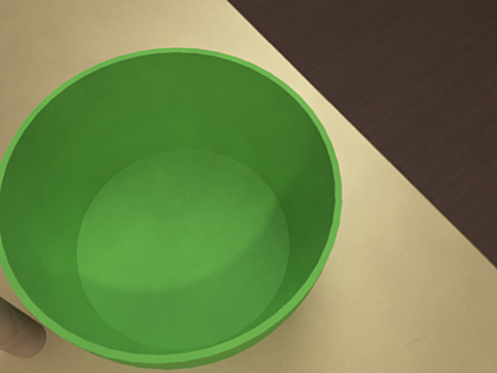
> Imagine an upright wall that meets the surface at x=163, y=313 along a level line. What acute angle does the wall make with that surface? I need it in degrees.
90°
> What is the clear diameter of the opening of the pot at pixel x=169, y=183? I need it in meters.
0.142 m
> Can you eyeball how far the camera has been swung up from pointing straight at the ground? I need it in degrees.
26°
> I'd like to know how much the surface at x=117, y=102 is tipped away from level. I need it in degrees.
83°
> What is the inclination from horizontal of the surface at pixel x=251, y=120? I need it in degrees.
78°
